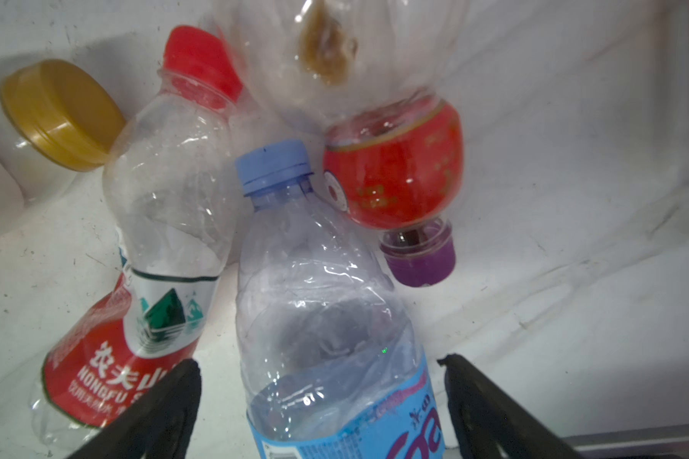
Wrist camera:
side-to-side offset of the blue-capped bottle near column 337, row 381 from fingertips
Right 0.9 cm.
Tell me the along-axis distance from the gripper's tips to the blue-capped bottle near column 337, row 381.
0.8 cm.
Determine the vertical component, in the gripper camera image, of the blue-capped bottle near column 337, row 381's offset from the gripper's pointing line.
Down 1.8 cm.
